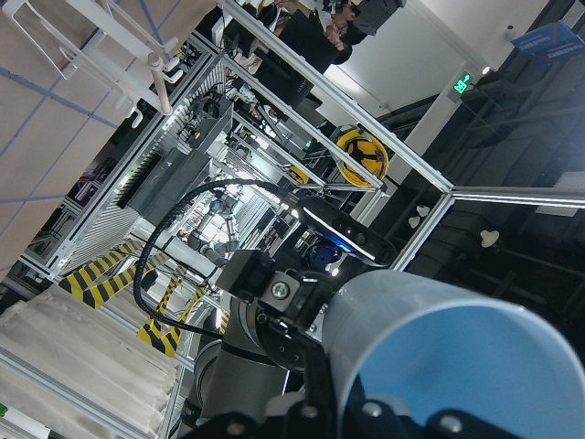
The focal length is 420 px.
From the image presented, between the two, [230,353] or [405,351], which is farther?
[230,353]

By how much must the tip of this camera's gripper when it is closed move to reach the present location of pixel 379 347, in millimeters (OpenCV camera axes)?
(26, -1, 31)

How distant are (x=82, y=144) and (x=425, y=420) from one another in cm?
107.0

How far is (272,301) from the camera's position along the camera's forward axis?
0.229 meters

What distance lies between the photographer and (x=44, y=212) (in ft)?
3.702

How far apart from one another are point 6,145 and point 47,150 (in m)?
0.165

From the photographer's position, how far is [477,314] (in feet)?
0.519

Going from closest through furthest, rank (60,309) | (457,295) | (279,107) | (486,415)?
(457,295) < (486,415) < (279,107) < (60,309)

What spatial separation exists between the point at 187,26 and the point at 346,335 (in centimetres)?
117.0

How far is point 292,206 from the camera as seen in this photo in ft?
1.184

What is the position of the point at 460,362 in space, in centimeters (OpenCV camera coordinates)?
(6.7, 5.8, 17.3)

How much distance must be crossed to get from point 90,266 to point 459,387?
2150 millimetres

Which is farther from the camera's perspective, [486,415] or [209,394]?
[209,394]

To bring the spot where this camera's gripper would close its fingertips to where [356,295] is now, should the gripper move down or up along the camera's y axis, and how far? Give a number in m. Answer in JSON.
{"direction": "up", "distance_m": 0.028}

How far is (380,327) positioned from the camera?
4.86 inches

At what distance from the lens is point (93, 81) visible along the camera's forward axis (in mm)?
854

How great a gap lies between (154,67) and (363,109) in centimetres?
80.7

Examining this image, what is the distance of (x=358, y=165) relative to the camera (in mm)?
1866

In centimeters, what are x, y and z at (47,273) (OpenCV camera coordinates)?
(-99.1, 21.2, 169.8)

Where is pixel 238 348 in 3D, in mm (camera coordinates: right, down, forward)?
(-55, 124, 411)

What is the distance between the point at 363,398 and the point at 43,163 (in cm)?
98.3

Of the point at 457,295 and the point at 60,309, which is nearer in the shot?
the point at 457,295

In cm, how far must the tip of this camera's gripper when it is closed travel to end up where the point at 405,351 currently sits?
4.9

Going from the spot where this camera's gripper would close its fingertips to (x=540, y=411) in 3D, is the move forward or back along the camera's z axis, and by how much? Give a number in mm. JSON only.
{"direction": "back", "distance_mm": 25}

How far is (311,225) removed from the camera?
1.133 feet

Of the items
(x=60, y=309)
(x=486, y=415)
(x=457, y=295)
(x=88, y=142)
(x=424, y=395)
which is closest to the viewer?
(x=457, y=295)

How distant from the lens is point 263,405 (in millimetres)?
398
